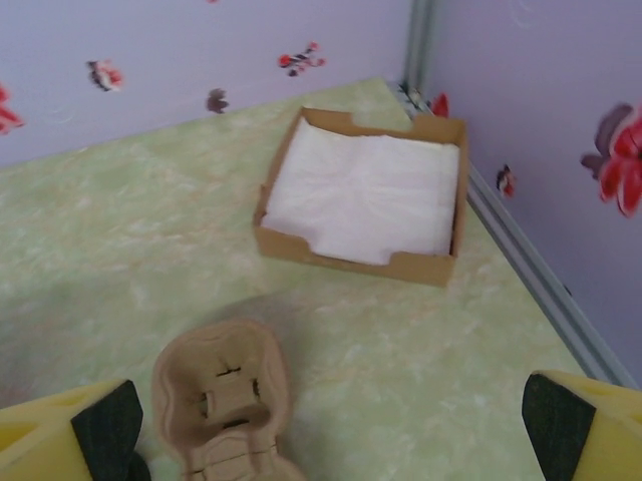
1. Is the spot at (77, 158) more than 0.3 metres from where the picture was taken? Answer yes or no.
Yes.
